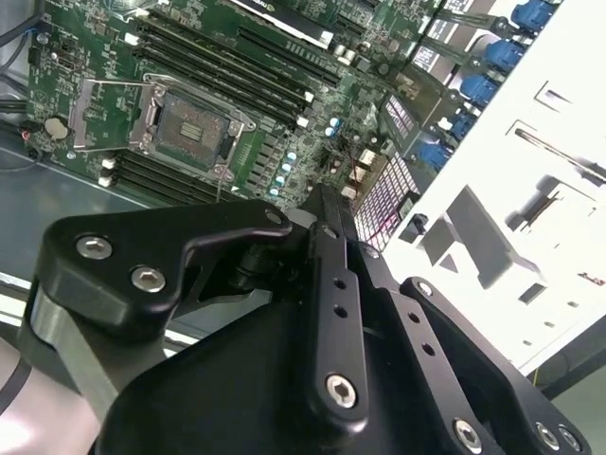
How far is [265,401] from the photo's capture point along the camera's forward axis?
6.3 cm

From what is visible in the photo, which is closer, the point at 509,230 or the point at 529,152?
the point at 529,152

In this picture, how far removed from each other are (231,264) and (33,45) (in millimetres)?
332

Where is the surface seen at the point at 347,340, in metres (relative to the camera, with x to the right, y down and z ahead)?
(0.009, 0.023, 0.074)

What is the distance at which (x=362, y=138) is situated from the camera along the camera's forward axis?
0.34m

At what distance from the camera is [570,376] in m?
1.73

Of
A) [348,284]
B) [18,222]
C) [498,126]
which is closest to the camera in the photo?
[348,284]

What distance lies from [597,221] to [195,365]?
0.47 m

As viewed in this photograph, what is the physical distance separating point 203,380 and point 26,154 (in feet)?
1.30

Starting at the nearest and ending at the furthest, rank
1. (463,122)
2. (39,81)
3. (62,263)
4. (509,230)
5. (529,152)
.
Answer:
(62,263) < (463,122) < (39,81) < (529,152) < (509,230)

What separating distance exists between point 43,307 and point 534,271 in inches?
11.26

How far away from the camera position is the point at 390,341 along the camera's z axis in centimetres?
8.8

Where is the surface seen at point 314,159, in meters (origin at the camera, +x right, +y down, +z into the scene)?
(0.013, -0.062, 0.355)

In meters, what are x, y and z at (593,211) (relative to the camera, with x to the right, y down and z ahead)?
(0.293, -0.014, 0.373)

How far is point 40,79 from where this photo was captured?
32.4 cm

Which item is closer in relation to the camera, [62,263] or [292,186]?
[62,263]

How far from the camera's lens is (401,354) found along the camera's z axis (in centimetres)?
8.2

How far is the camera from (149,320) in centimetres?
6.6

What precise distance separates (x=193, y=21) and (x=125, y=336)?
299 millimetres

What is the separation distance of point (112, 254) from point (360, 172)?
29.2cm

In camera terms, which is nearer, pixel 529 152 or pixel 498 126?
pixel 498 126

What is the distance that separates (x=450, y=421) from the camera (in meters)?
0.07

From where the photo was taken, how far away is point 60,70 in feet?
1.05
